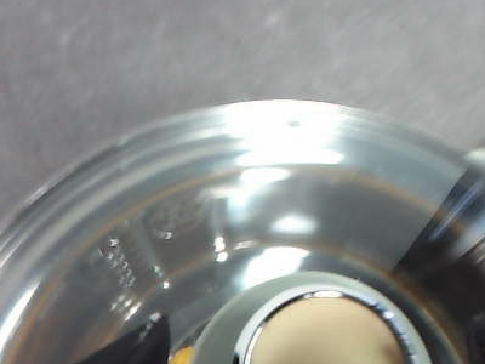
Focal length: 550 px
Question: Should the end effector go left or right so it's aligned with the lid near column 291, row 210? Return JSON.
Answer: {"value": "left"}

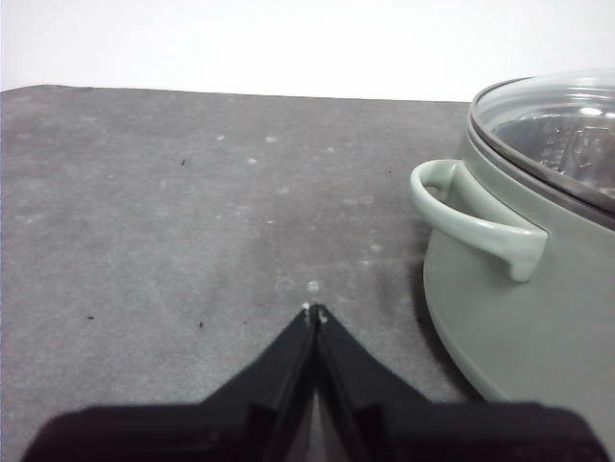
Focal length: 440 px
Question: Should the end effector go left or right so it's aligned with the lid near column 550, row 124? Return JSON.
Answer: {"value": "right"}

